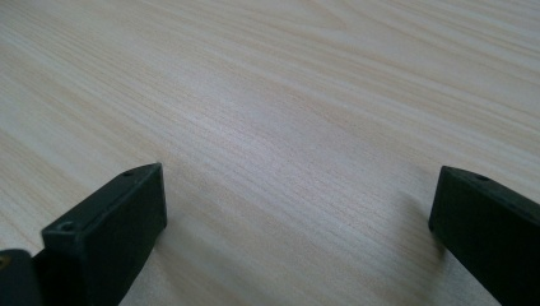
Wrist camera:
the point at (172, 42) z distance from camera (cm): 13.9
distance between the point at (172, 42) and the point at (471, 102) (cm): 14.5
measured distance the point at (222, 107) to the point at (375, 89) (cm): 7.0
line length the point at (217, 73) to the point at (133, 98) (cm): 4.0
